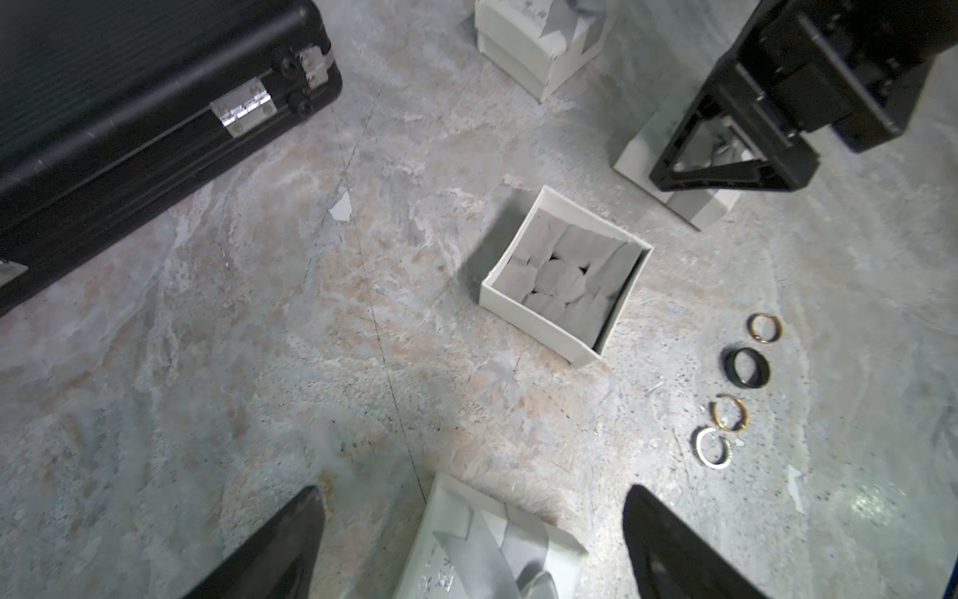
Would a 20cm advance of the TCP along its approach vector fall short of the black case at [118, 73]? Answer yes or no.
no
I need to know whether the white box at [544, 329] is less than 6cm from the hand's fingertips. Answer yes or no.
no
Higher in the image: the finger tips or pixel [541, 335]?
Pixel [541, 335] is higher in the image.
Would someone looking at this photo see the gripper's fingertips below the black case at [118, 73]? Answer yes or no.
Yes.
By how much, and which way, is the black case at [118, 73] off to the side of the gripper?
My estimate is 189mm left.
